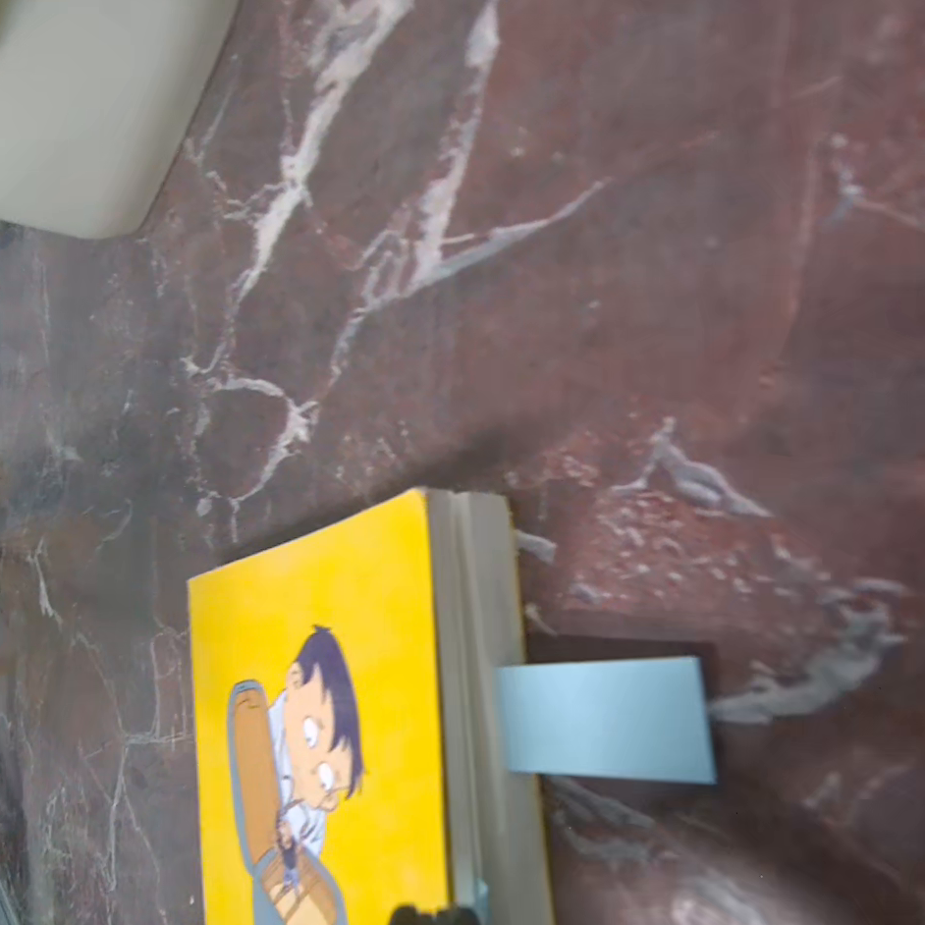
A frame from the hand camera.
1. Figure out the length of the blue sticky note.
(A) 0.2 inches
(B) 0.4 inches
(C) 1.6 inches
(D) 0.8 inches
C
